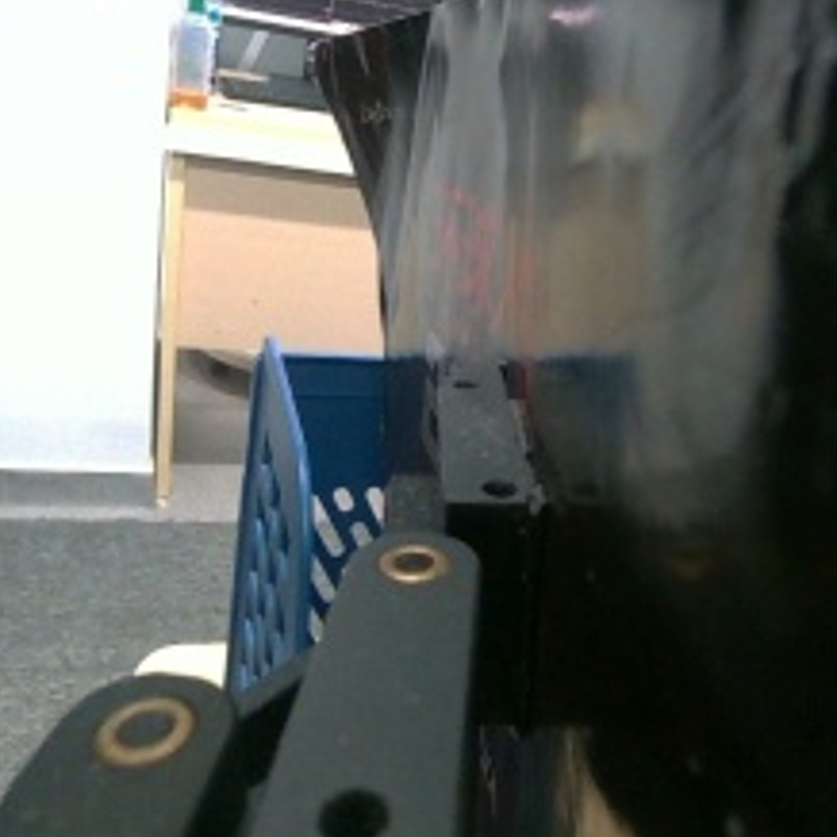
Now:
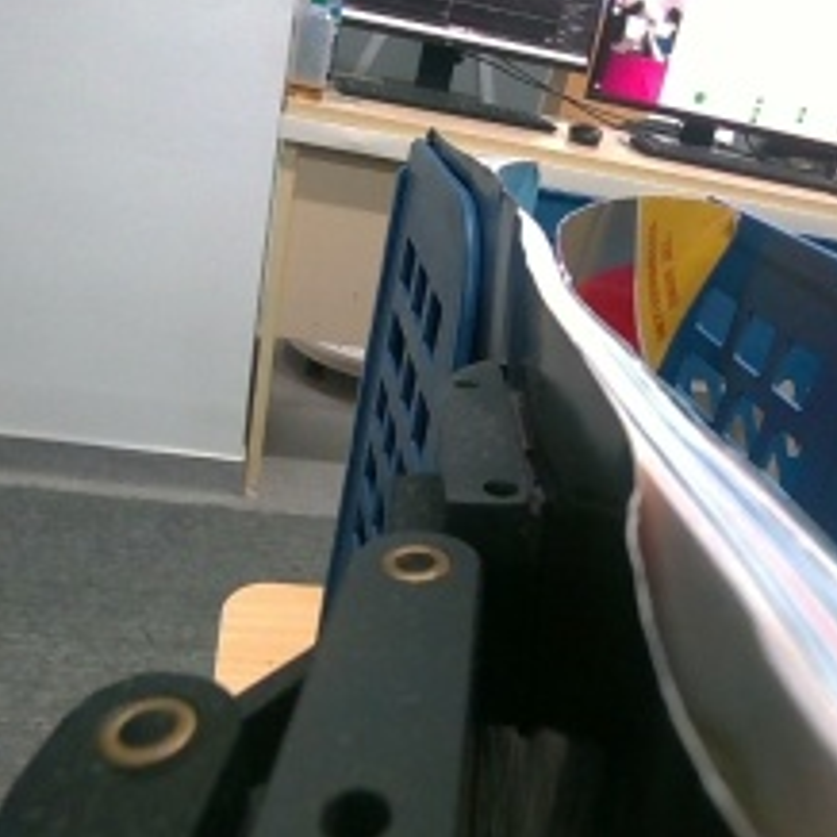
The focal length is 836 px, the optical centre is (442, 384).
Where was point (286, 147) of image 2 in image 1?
[173, 159]
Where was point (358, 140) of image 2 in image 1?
[246, 147]
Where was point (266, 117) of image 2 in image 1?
[151, 127]
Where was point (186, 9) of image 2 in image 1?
[57, 21]
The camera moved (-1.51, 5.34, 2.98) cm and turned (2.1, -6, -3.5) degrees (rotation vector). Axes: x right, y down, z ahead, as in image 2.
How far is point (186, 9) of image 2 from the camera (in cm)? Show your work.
Same point in image 1: (57, 21)
Lens distortion: small
Without the rotation = (57, 21) rotated by (-2.1, 6, 3.5) degrees = (184, 51)
Parallax in y = 51 - 9 = 42 px
Pixels from centre = 51 - 384 = -333 px
Depth = (focal length · move down - pixels from centre · move ahead) / parallax = (836 · 5.34 - (-333) · 2.98) / 42 = (4464.24 - (-992.34)) / 42 = 5456.58 / 42 = 129.9 cm
